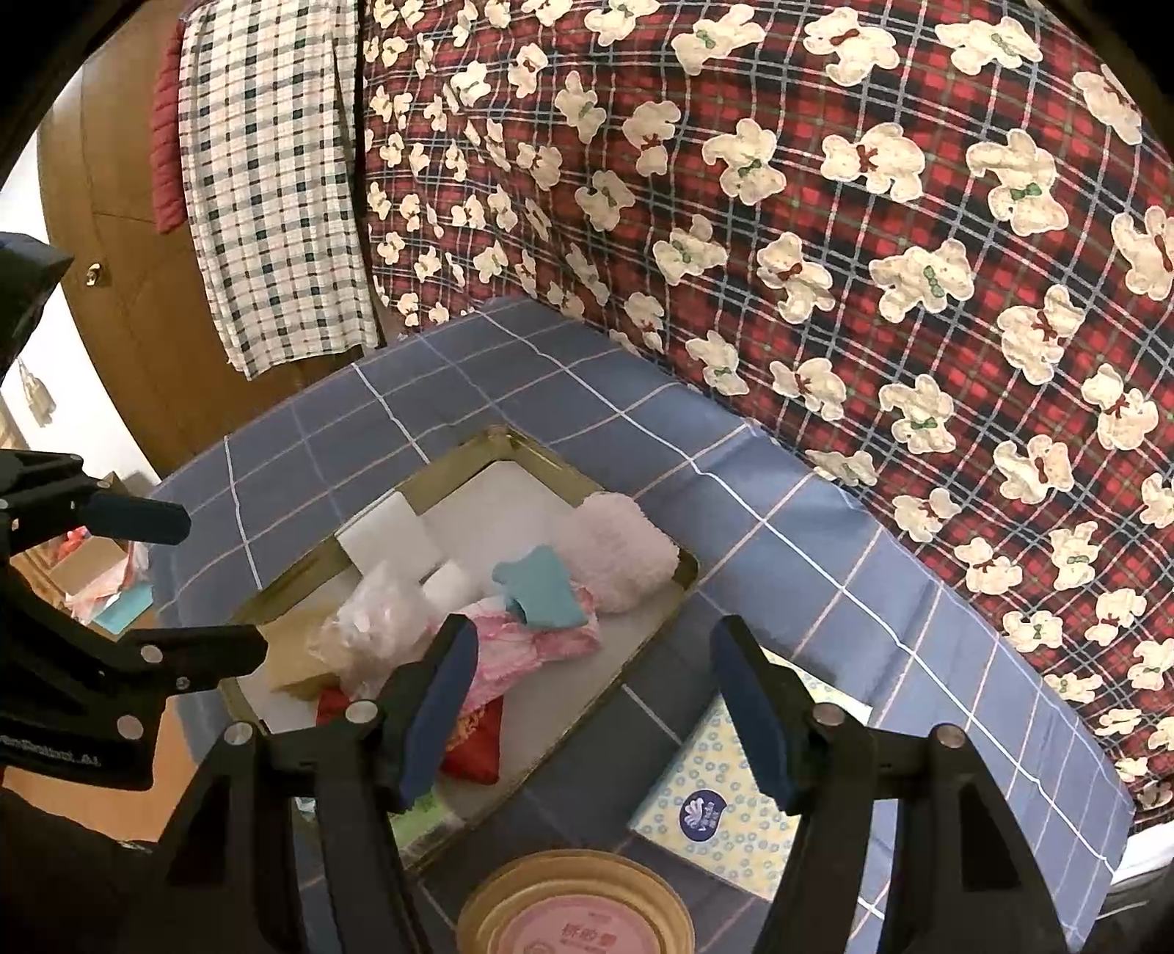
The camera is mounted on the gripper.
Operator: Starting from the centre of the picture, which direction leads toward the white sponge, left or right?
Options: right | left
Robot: left
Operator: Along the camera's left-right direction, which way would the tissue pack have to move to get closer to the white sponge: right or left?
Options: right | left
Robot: left
